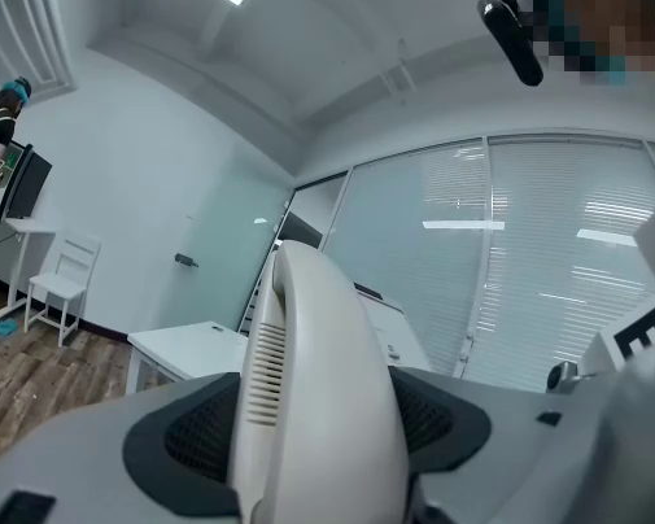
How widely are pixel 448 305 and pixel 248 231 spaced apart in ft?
6.251

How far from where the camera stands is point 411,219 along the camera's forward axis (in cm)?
112.0

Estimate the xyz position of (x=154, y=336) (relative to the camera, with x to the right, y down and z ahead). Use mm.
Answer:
(-606, 263, 510)

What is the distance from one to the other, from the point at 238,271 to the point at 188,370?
5.261ft

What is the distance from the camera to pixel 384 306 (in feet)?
0.594

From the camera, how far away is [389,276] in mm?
1078

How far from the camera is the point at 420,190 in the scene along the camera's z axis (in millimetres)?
1151

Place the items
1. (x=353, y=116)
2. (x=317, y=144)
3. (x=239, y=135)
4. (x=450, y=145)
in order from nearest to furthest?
(x=450, y=145), (x=239, y=135), (x=353, y=116), (x=317, y=144)

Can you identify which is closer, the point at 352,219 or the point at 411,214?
the point at 411,214

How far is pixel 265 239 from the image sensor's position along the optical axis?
2137 millimetres

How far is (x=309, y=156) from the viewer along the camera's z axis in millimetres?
2424

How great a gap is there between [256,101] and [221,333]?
2646 millimetres

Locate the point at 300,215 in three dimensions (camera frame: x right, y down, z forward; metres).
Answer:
(-0.379, -0.656, 2.705)

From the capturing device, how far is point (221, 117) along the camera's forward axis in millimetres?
1697

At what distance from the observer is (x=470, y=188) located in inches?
36.67

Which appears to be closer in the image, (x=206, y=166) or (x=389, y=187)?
(x=389, y=187)

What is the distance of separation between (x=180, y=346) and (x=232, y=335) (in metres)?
0.373
